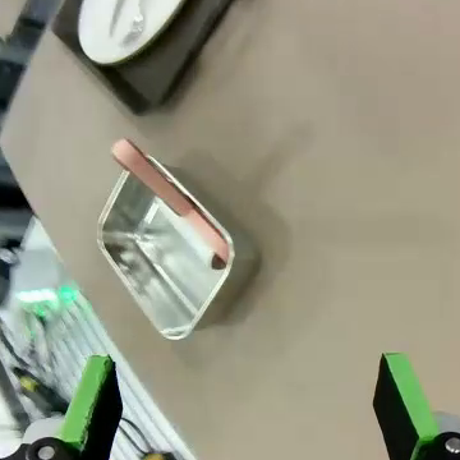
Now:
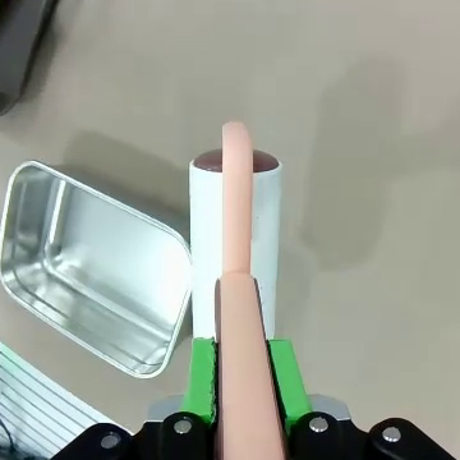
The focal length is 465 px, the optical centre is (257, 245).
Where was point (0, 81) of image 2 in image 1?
[148, 89]
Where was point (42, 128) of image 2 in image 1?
[168, 136]
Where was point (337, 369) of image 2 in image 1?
[317, 389]
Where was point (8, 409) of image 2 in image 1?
[63, 356]
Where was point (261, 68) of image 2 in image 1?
[331, 137]
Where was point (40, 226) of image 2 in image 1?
[142, 208]
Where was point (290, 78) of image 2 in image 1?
[349, 150]
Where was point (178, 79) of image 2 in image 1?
[272, 130]
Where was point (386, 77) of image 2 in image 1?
[418, 166]
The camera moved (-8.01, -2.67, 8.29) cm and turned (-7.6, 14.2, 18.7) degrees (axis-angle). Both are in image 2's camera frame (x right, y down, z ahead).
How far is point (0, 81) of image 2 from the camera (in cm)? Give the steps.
Same point in image 1: (148, 89)
Lens distortion: too large to triangulate
Depth by eye ≈ 39.0 cm
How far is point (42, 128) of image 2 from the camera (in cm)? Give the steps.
Same point in image 1: (168, 136)
Lens distortion: too large to triangulate
Depth by eye ≈ 39.0 cm
